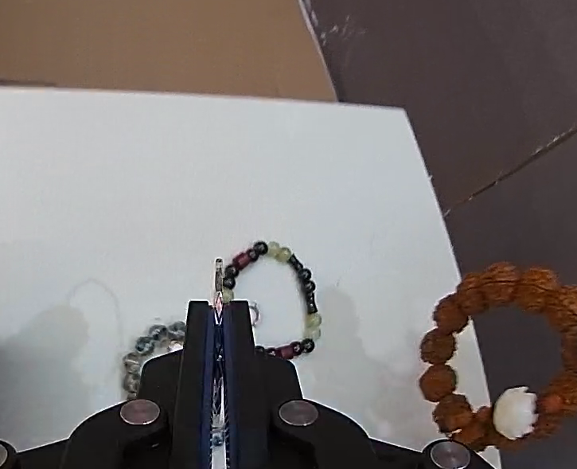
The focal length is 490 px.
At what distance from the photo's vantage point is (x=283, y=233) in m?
0.279

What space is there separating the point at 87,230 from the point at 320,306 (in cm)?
13.3

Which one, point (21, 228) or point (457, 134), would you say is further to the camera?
point (457, 134)

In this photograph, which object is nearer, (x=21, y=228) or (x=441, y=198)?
(x=21, y=228)

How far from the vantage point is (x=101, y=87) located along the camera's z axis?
74.4 centimetres

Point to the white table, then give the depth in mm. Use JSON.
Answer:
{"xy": [83, 185], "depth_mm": 232}

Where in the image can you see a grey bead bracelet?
(149, 348)

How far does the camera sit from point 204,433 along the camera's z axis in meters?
0.079

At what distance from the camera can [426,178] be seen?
1.148 ft

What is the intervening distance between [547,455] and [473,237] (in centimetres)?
35.5

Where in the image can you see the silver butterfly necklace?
(224, 279)

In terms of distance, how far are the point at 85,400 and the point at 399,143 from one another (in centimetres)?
26.8

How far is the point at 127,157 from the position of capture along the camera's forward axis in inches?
9.80

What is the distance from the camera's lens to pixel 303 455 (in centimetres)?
7.5

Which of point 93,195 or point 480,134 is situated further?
point 480,134

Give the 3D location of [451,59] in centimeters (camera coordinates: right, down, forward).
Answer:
(27.2, -27.3, 72.8)

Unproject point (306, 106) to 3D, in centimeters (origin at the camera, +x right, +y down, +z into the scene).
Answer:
(1.3, -8.5, 32.0)

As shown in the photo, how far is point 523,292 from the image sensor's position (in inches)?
6.99

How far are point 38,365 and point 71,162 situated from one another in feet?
0.344

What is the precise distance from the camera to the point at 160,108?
0.880 feet
